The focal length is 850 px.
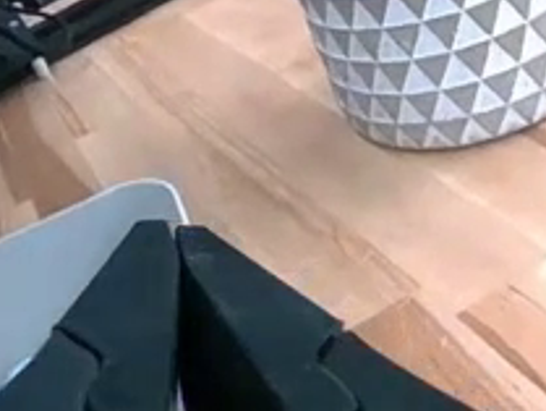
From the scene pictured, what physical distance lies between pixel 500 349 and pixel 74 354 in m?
0.281

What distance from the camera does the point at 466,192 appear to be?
1.337 ft

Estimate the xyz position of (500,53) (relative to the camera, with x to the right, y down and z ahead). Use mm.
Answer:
(99, -69, 401)

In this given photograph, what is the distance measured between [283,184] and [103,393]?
401mm

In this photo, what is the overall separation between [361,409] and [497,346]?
280 mm

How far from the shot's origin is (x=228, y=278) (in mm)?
89

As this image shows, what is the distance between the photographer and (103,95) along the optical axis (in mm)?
647

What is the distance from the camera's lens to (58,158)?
1.909ft

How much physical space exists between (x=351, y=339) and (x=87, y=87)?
2.053 feet

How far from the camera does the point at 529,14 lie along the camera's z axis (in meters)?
0.396

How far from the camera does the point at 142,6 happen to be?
772mm

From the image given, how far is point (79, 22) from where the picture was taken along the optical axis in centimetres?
77.1

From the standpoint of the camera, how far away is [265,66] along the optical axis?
0.588 m

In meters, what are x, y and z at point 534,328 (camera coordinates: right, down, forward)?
(0.091, 0.043, 0.334)

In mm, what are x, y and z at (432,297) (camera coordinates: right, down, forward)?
(61, 35, 364)

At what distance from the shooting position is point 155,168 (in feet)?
1.719

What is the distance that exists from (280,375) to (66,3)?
0.803m

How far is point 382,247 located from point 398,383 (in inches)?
12.97

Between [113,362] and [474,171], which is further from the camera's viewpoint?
[474,171]
